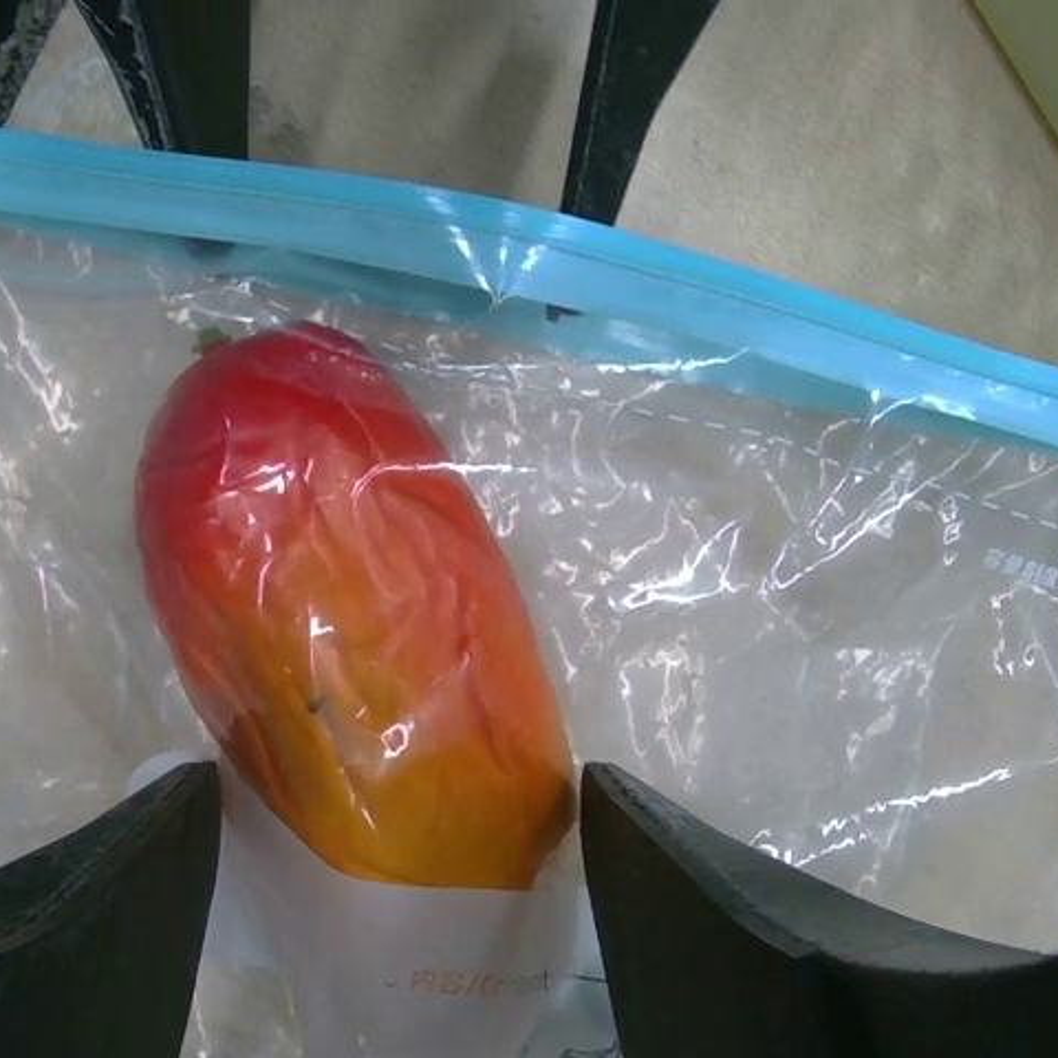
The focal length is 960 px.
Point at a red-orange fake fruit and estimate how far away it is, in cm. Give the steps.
Position in the image: (329, 578)
Endpoints: (230, 343), (454, 885)
Size in the image = √((454 − 230)² + (885 − 343)²) = 586 px
Real size ≈ 8.5 cm
Depth = focal length × real size / size in the image = 960 × 8.5 / 586 = 13.9 cm
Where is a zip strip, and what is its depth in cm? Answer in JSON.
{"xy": [497, 247], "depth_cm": 13.9}
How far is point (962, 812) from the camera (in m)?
0.194
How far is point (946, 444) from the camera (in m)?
0.191
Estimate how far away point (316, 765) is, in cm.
13.2
